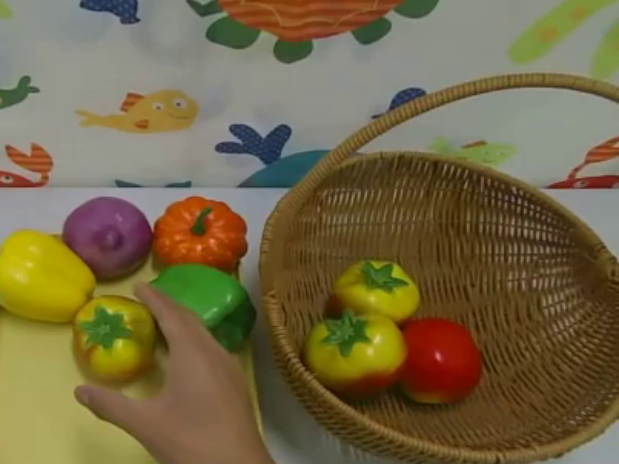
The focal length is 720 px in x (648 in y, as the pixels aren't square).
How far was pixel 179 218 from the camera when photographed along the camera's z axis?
0.614 meters

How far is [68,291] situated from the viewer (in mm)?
569

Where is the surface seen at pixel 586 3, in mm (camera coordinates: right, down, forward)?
(200, -189, 602)

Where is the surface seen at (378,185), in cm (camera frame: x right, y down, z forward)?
(5.6, -4.4, 64.5)

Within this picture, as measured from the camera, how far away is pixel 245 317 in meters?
0.572

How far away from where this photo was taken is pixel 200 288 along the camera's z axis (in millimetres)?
568

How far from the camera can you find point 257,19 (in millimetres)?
562

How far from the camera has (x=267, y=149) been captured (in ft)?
2.287

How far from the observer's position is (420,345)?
1.930 ft

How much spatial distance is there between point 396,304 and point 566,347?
13.1 cm

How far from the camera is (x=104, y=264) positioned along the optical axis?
0.597 meters

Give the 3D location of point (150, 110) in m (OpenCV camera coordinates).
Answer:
(-0.140, -0.121, 0.627)

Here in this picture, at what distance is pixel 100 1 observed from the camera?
0.524 metres
